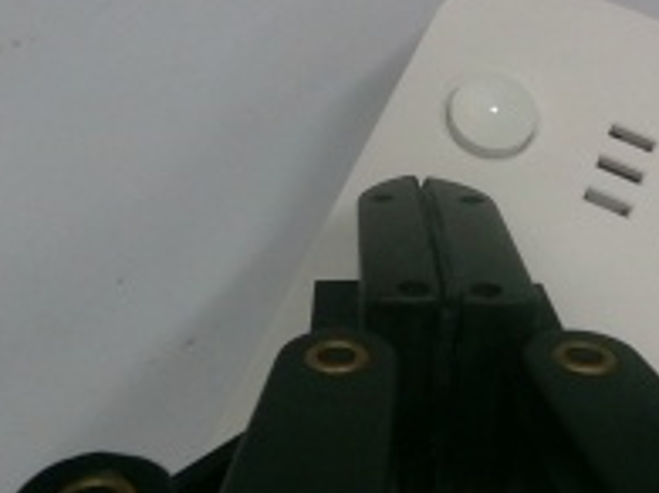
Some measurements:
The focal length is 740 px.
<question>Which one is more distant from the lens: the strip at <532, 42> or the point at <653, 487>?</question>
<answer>strip at <532, 42></answer>
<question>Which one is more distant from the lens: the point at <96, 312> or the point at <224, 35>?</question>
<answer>point at <224, 35></answer>
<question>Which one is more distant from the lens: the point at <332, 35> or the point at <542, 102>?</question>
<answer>point at <332, 35></answer>
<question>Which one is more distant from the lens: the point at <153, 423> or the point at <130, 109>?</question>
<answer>point at <130, 109></answer>
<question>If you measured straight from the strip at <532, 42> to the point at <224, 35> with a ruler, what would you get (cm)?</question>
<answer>7.1</answer>
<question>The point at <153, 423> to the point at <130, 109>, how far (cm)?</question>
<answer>6.7</answer>
